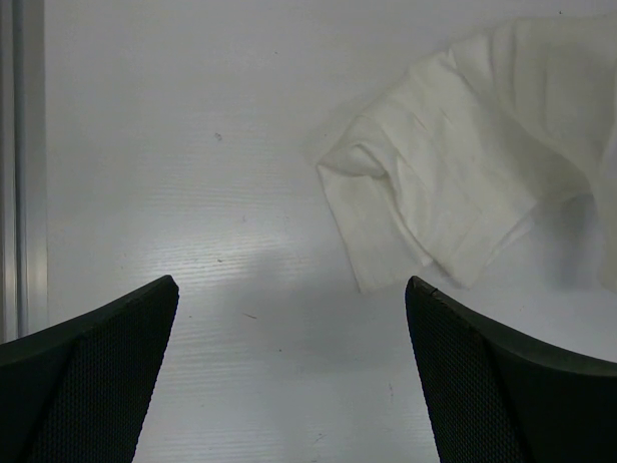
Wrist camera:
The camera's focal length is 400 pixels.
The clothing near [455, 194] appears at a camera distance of 39 centimeters.
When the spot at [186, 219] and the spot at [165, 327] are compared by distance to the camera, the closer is the spot at [165, 327].
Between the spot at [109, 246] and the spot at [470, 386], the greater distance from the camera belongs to the spot at [109, 246].
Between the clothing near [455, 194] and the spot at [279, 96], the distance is 20 centimeters.
